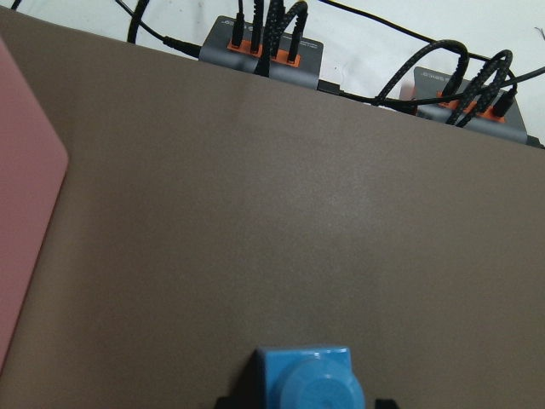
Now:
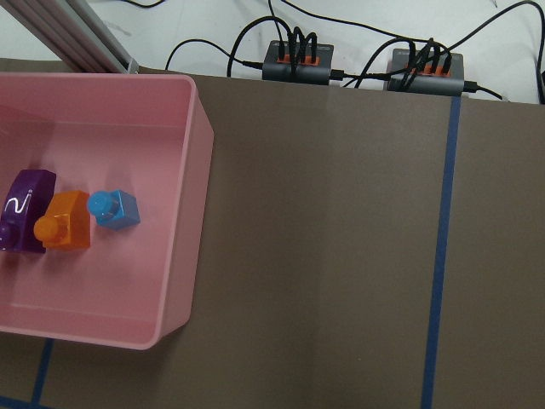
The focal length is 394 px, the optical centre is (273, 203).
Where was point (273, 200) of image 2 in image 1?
[200, 345]
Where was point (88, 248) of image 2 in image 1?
out of view
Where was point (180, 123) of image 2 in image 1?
out of view
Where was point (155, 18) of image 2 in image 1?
out of view
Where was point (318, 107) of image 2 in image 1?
[319, 136]
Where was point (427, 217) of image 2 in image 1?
out of view
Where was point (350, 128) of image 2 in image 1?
[382, 189]
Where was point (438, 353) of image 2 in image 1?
out of view
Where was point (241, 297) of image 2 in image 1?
out of view
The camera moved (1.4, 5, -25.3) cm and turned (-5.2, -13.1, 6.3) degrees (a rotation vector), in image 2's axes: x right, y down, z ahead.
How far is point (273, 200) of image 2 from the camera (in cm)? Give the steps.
Match in image 1: (200, 345)
Lens distortion: small
Corrected for the turn = (200, 345) rotated by (5.2, 13.1, -6.3) degrees = (305, 306)
Shift in y = 306 − 200 = 106 px
Pixels from centre = 306 − 203 = 103 px
Depth = (focal length × move down − pixels from centre × move ahead) / shift = (394 × 5 − 103 × (-25.3)) / 106 = (1970 − (-2605.9)) / 106 = 4575.9 / 106 = 43.2 cm
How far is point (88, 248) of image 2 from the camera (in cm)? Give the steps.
Match in image 1: out of view, so can't triangulate
Depth by eye ≈ 44.3 cm
